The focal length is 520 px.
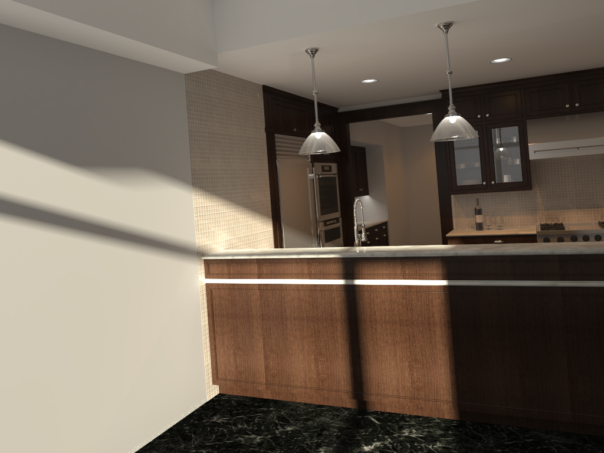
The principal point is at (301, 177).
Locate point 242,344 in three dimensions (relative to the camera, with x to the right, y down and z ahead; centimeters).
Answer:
(-44, 125, 390)

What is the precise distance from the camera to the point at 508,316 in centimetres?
314

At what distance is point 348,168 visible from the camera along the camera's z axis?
7018 millimetres

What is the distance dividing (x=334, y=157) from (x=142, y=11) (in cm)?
399

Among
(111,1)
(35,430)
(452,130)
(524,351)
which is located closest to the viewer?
(35,430)

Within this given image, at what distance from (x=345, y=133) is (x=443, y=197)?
5.08ft

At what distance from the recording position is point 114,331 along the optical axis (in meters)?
3.14

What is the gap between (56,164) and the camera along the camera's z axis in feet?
9.36

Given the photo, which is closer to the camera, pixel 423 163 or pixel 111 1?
pixel 111 1

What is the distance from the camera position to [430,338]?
3327 mm

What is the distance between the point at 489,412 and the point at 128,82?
10.1ft

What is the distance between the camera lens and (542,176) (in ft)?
19.8

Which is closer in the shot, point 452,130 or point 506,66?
point 452,130

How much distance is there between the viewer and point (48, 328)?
2727 millimetres

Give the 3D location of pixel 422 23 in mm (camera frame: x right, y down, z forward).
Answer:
(806, -1028, 3478)

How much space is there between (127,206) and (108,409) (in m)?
1.21

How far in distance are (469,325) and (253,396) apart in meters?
1.75

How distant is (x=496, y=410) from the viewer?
10.4 ft

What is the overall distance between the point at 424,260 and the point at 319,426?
128 cm

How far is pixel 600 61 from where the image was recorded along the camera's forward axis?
204 inches

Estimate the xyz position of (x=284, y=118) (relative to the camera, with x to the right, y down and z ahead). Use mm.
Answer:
(-191, -627, 5535)

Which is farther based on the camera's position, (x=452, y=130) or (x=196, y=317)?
(x=196, y=317)

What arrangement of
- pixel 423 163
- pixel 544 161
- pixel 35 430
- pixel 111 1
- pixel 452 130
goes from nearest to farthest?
1. pixel 35 430
2. pixel 111 1
3. pixel 452 130
4. pixel 544 161
5. pixel 423 163
